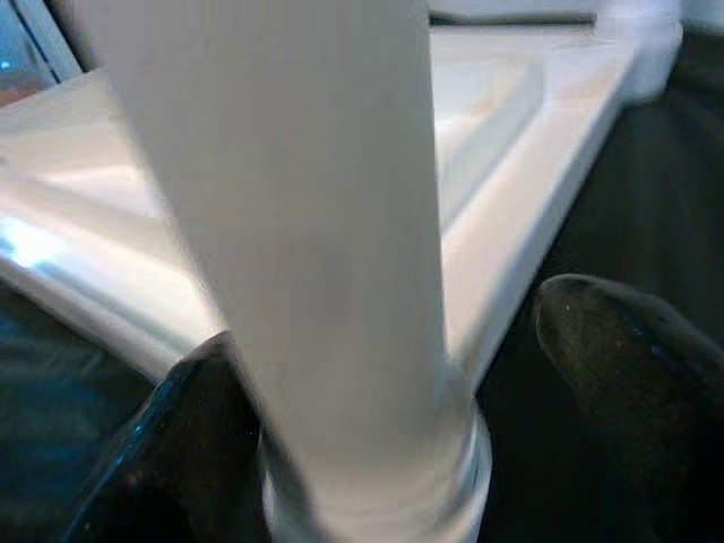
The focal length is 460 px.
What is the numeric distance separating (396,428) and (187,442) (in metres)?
0.031

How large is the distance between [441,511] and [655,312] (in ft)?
0.157

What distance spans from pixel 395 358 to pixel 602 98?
9.83 inches

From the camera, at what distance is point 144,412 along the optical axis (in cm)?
6.5

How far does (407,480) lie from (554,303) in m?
0.043

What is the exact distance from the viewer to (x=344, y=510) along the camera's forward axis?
7.6cm

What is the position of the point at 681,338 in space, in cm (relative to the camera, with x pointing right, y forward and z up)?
(4.6, 6.6, -1.0)

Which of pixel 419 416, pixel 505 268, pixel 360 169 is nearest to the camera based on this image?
pixel 360 169

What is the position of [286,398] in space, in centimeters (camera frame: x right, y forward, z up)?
(-1.2, 7.0, -2.0)

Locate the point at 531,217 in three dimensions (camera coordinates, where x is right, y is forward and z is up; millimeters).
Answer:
(65, 178, 19)

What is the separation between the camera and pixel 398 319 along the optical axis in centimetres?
6.2

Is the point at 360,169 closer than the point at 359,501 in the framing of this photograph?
Yes

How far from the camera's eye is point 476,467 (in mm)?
86

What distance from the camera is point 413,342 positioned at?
2.64 inches

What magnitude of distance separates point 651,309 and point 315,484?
0.207 feet

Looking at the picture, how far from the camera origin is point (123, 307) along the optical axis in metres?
0.167

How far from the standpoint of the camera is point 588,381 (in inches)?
3.16

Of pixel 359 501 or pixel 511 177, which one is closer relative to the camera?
pixel 359 501

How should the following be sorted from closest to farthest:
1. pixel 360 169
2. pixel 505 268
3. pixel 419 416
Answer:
pixel 360 169 → pixel 419 416 → pixel 505 268

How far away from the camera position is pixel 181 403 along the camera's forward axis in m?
0.065

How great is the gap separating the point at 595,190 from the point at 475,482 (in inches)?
7.27

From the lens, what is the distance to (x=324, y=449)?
0.073 meters
